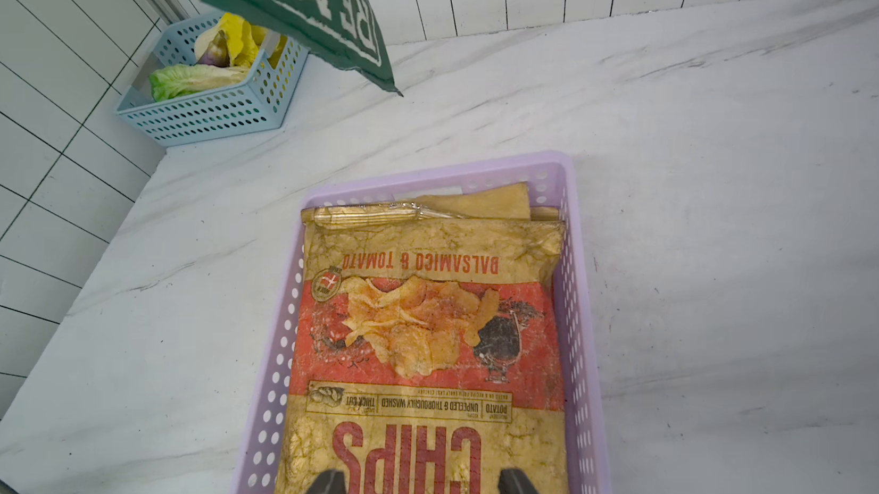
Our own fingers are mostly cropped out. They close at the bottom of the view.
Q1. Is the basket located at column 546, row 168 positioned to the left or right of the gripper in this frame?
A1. Right.

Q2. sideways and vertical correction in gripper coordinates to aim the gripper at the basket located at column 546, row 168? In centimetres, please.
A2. 10.2 centimetres to the right; 3.5 centimetres up.

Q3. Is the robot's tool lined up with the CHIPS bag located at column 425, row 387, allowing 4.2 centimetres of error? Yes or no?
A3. No.

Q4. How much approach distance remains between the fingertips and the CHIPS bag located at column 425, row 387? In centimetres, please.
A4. Roughly 14.8 centimetres.

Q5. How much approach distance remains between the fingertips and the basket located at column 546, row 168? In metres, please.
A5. Roughly 0.248 metres.

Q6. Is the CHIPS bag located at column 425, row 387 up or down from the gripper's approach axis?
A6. Down.

